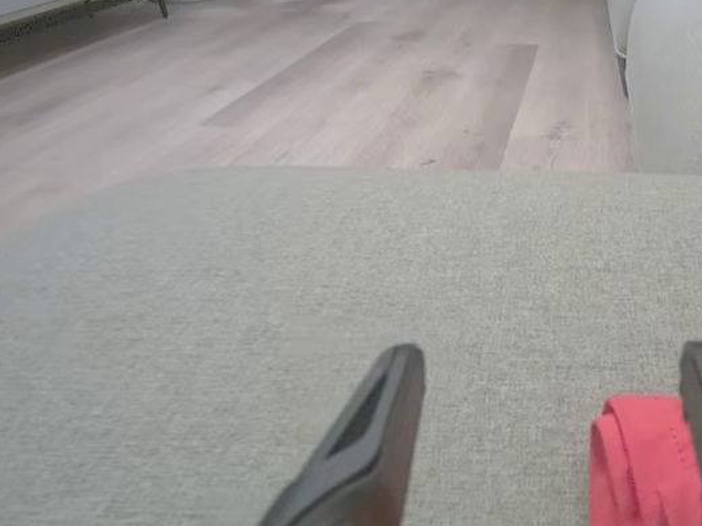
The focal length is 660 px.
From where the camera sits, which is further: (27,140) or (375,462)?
(27,140)

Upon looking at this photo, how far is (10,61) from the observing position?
2.34m

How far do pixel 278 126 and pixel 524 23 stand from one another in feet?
4.33

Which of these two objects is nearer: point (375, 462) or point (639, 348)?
point (375, 462)

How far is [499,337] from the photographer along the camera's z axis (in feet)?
0.74

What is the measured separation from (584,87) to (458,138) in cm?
51.1

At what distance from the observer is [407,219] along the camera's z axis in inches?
12.98

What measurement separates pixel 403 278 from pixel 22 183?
132.7cm

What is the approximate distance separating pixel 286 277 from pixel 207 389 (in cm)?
7.0

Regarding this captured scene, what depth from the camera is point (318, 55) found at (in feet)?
7.07

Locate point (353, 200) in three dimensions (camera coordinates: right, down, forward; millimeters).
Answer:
(3, -33, 366)

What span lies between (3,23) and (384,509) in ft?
7.65

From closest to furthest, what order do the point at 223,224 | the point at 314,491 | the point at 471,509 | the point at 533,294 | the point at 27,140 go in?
the point at 314,491 → the point at 471,509 → the point at 533,294 → the point at 223,224 → the point at 27,140

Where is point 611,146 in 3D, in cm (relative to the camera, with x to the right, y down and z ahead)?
(54.7, -25.6, 134.5)

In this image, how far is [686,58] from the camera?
753mm

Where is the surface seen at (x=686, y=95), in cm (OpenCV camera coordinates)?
(36.8, -19.3, 68.1)

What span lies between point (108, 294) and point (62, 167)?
1.29 metres

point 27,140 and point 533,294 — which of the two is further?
point 27,140

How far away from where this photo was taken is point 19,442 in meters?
0.23

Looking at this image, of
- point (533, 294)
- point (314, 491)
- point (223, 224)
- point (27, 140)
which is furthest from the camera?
point (27, 140)

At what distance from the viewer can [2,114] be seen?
1.85 m

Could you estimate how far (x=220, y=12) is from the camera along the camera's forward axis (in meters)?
2.88

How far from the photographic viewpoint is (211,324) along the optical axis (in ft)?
0.88
